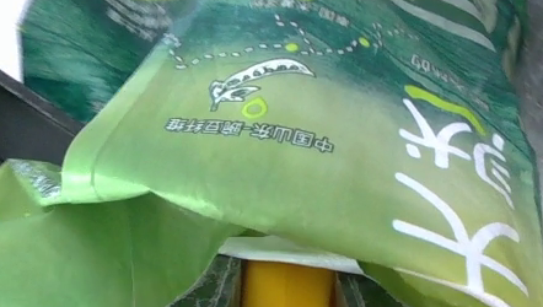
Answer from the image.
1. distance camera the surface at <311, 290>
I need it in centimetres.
Estimated at 10.7 cm.
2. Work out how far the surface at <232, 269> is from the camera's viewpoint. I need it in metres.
The camera is 0.117 m from the surface at <232, 269>.
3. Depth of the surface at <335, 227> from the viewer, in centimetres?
Looks like 9.8 cm.
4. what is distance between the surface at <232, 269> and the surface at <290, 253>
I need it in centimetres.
Close to 1.5 cm.
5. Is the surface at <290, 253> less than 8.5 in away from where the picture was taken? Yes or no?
Yes.
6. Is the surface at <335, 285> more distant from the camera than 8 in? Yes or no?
No.
